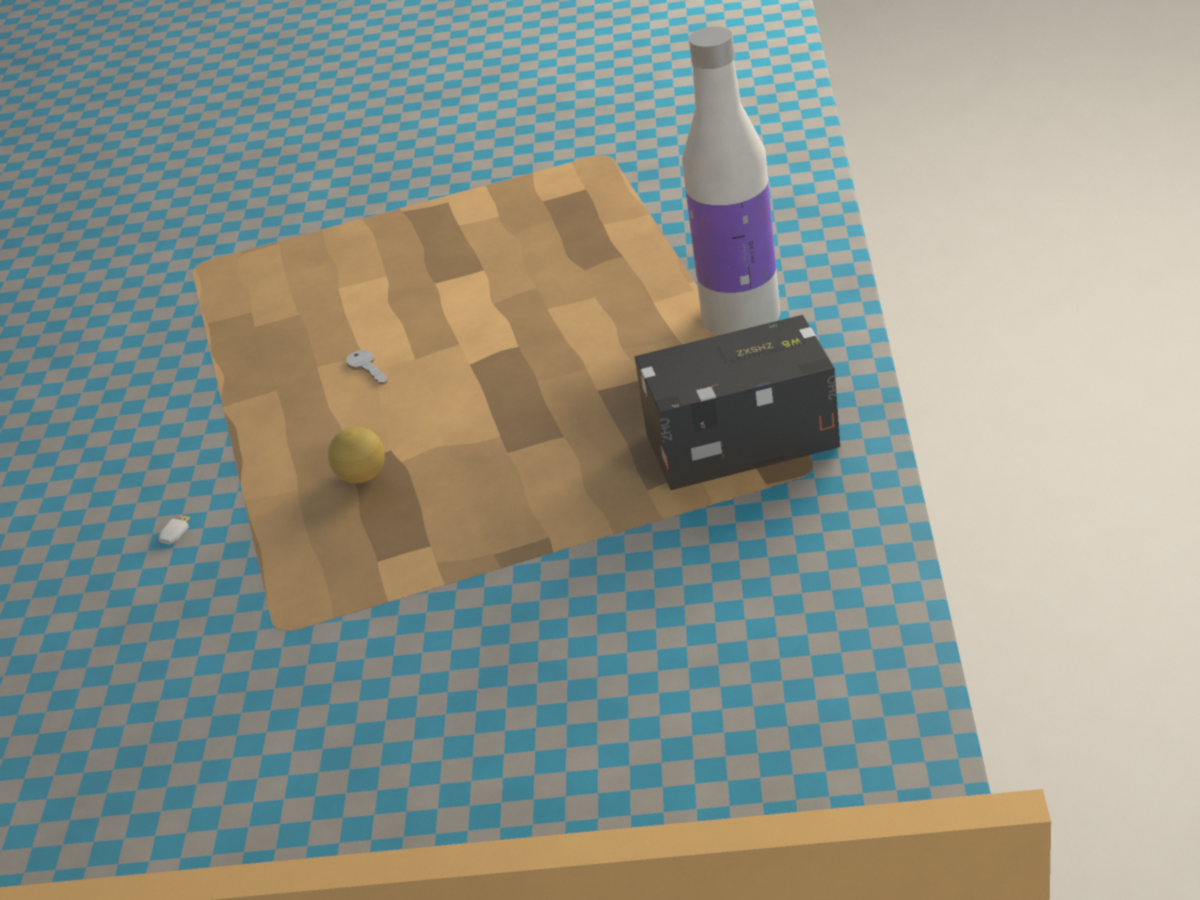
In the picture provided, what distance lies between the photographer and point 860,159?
290.4cm

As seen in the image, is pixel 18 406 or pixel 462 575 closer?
pixel 462 575

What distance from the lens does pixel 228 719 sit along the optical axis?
1.13 metres

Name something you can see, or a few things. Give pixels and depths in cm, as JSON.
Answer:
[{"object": "key", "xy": [366, 364], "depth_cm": 141.1}, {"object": "ball", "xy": [356, 455], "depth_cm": 127.3}]

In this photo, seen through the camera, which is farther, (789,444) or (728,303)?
(728,303)

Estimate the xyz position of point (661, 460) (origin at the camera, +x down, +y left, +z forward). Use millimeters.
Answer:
(7, -42, 1252)

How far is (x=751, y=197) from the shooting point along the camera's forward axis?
130.8 cm

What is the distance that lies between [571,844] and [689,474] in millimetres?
402

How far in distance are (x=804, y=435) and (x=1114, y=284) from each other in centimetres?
143.8

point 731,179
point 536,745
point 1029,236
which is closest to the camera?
point 536,745

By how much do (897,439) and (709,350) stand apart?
143mm

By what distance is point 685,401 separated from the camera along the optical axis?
1.21m

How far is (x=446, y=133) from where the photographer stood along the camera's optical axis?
5.570 ft

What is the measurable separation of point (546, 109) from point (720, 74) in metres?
0.47

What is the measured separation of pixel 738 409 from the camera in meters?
1.22

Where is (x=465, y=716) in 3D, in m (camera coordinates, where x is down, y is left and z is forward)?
(0.160, 0.081, 1.105)

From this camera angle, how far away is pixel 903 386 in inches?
95.56

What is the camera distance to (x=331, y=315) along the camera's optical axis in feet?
4.85
